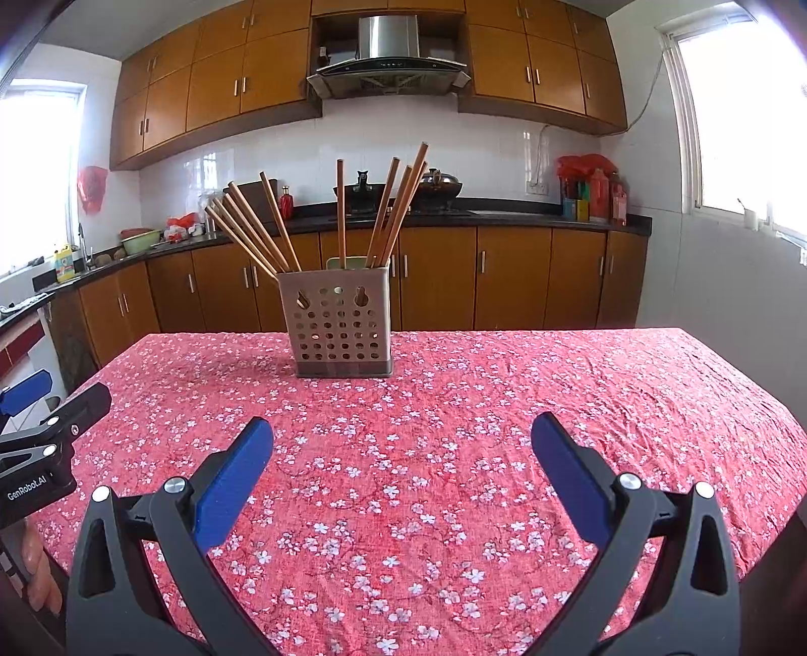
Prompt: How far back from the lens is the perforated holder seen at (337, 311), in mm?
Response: The perforated holder seen at (337, 311) sits about 345 millimeters away.

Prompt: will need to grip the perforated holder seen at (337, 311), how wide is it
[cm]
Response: roughly 12.4 centimeters

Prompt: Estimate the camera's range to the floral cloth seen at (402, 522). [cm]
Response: It's 19.3 centimeters away.

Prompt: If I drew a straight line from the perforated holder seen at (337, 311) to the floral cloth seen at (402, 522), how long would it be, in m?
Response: 0.232 meters

